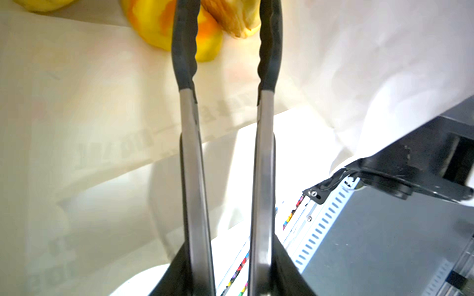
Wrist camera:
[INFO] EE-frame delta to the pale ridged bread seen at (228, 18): left: 0 centimeters, up: 11 centimeters, forward: 11 centimeters
